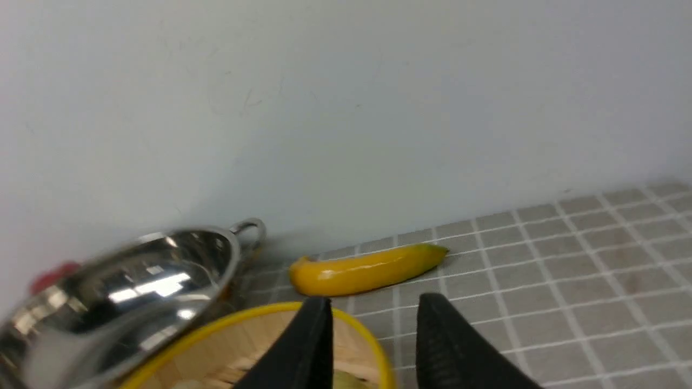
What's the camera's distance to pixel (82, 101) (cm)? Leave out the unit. 54.9
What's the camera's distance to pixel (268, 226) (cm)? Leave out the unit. 62.0
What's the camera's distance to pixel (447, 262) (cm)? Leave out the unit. 52.0
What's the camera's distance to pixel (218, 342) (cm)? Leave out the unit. 44.9
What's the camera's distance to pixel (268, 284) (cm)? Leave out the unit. 58.5
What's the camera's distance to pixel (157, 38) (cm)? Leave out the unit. 51.5
